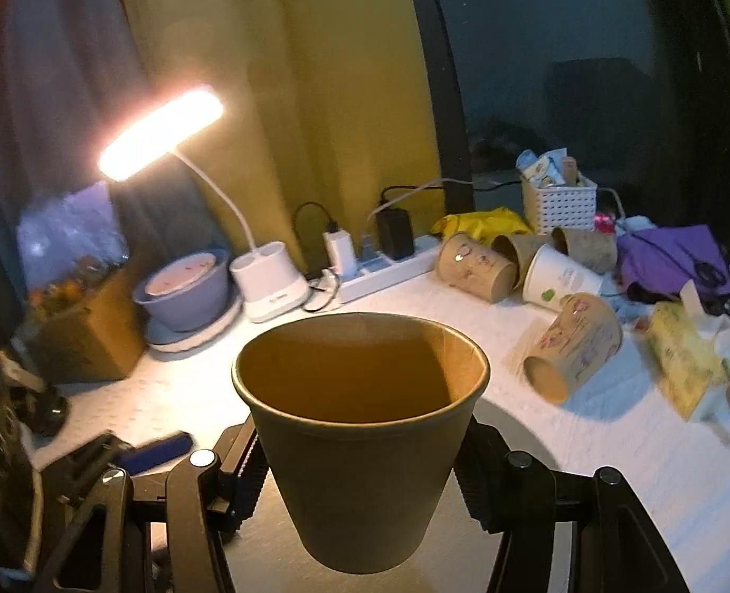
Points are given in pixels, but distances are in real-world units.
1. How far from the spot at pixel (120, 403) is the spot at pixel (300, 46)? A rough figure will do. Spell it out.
five hundred thirty-seven millimetres
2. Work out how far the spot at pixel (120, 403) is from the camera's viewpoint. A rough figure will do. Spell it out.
three hundred thirty-seven millimetres
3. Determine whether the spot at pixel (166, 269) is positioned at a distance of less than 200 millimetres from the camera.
no
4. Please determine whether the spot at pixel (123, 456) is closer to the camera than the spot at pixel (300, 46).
yes
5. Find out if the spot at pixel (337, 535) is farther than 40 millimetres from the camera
yes
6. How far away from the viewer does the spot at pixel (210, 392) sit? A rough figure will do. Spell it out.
three hundred thirty-six millimetres
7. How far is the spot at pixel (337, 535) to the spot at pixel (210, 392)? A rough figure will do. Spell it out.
three hundred eighteen millimetres
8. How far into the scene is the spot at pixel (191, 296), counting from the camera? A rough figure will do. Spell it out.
three hundred ninety-eight millimetres
